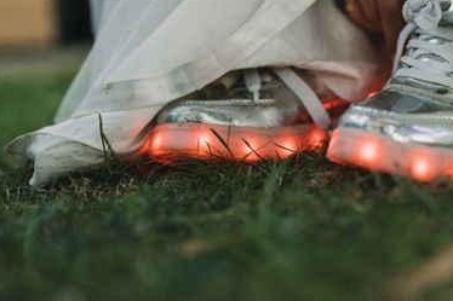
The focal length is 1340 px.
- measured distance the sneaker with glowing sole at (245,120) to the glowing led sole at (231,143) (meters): 0.021
